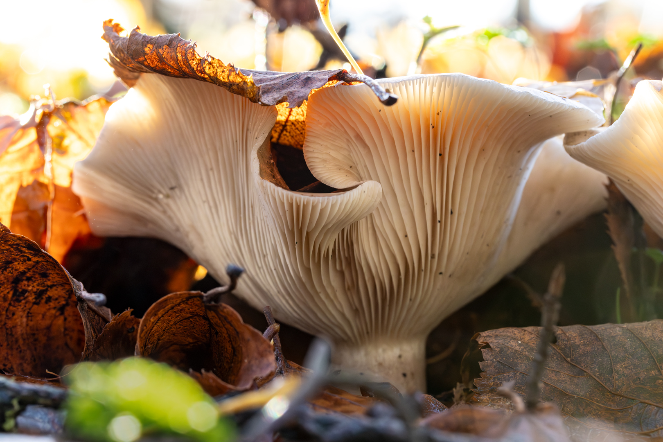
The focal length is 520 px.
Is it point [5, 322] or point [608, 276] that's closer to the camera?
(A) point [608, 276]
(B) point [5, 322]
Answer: B
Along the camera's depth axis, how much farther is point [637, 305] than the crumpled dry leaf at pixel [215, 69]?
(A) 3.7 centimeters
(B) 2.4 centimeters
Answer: A
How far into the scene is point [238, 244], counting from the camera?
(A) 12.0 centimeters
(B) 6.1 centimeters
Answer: A
